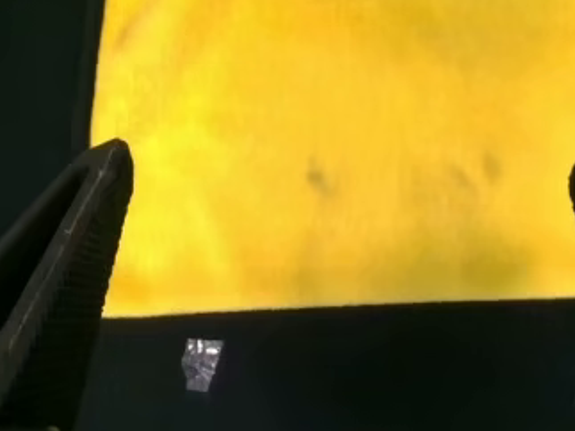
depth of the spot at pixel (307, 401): 270 millimeters
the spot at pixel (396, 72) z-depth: 272 millimeters
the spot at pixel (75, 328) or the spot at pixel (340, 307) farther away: The spot at pixel (340, 307)
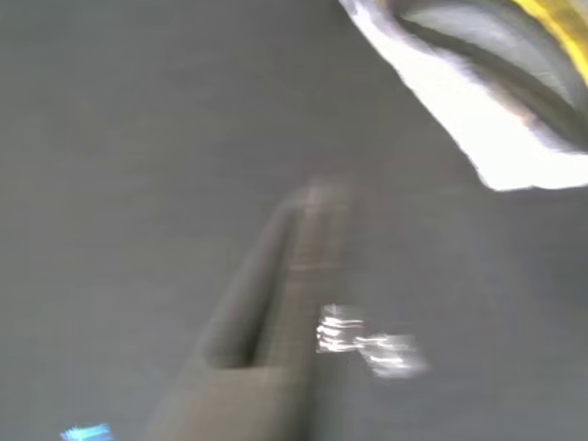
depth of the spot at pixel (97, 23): 254 millimeters
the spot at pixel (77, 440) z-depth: 287 millimeters
